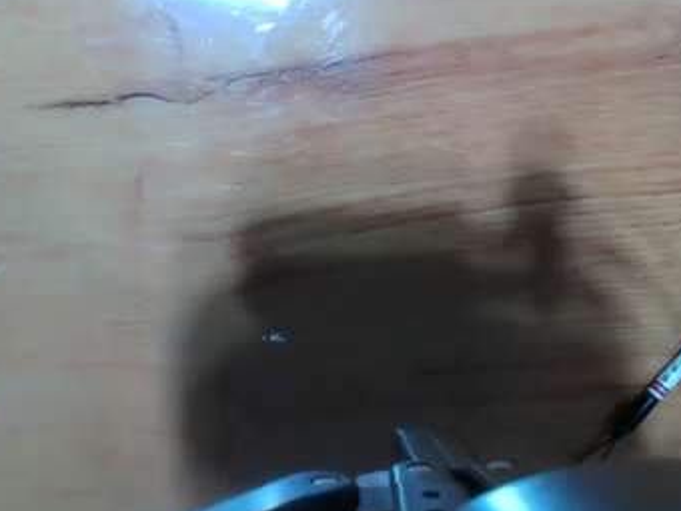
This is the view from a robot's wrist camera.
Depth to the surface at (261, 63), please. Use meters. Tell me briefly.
I'd estimate 0.399 m.
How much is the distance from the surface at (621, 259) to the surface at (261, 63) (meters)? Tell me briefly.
It's about 0.190 m.
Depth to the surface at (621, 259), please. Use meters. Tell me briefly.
About 0.433 m from the camera.
